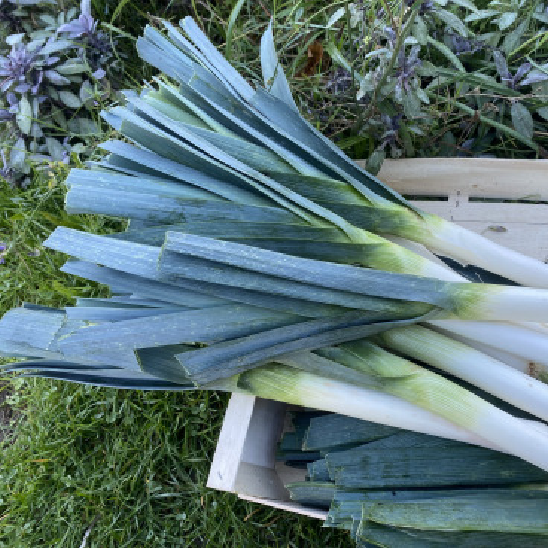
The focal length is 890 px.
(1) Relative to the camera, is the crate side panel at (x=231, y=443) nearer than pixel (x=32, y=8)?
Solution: Yes
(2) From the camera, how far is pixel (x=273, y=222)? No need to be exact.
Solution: 85 cm
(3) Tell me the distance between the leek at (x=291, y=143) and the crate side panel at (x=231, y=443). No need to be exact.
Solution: 32 cm
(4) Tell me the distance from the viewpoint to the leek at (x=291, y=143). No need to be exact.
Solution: 92 cm
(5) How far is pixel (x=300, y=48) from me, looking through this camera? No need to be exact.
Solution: 118 cm
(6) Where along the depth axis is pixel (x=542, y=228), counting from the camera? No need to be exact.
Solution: 107 cm
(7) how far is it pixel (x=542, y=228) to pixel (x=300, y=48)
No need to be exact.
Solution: 40 cm
